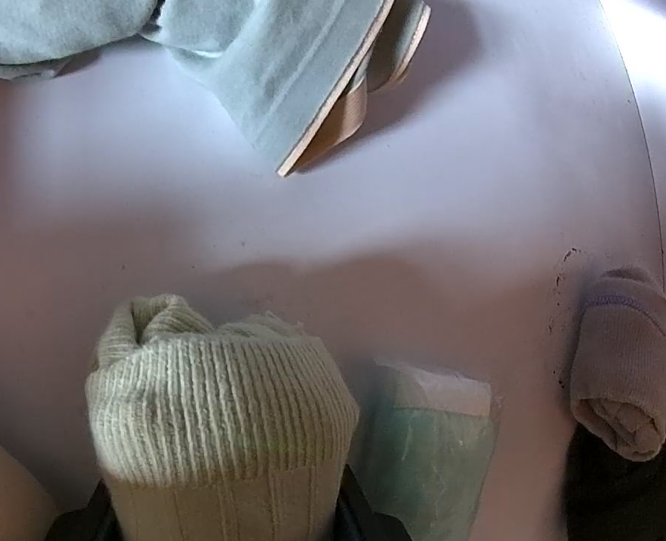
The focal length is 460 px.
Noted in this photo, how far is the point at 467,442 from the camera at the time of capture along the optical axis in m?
0.145

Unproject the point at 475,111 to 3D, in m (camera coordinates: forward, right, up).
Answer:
(0.197, 0.069, 0.075)

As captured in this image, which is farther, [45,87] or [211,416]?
[45,87]

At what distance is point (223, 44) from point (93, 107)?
0.048 m

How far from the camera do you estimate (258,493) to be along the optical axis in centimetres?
7.7

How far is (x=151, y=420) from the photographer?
0.072 meters

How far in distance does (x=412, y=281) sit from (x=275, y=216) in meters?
0.057

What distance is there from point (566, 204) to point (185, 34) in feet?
0.643

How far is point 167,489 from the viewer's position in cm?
7.1

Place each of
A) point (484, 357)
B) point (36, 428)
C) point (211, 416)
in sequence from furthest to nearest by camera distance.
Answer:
point (484, 357), point (36, 428), point (211, 416)

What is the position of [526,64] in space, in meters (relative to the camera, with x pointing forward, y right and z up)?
(0.220, 0.112, 0.117)

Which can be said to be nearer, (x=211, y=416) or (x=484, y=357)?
(x=211, y=416)

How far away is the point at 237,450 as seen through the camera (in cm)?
7.5

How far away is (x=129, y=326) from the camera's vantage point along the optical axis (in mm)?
90

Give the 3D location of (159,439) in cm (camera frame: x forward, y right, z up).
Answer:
(7.1, -3.0, -3.0)

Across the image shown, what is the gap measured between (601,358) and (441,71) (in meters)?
0.144

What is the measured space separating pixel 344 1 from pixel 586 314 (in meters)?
0.178

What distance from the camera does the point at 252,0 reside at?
0.114m

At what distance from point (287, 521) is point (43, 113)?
14.2 centimetres

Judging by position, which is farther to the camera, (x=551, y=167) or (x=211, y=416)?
(x=551, y=167)

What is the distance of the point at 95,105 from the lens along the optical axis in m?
0.131

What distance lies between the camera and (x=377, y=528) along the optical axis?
84 mm

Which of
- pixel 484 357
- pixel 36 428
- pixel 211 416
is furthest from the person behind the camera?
pixel 484 357
